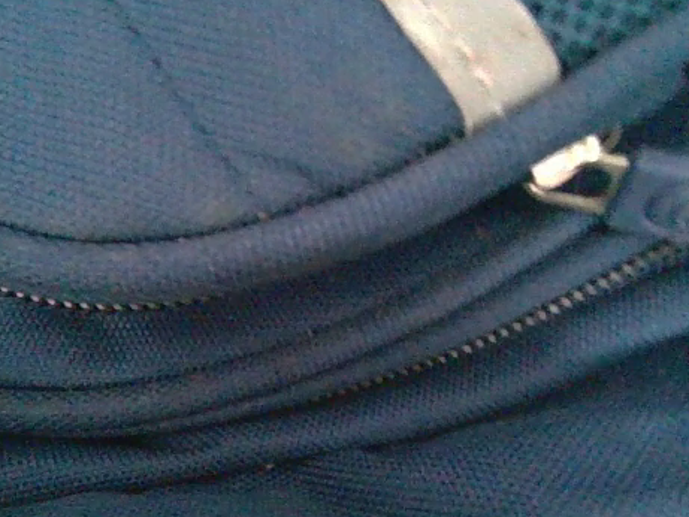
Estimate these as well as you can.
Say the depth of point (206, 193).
Approximately 6.5 cm.
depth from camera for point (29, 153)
Approximately 6.3 cm.
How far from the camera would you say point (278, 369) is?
Approximately 7.4 cm.
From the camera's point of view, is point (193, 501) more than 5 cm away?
Yes.
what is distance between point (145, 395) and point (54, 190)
Approximately 2.8 cm.
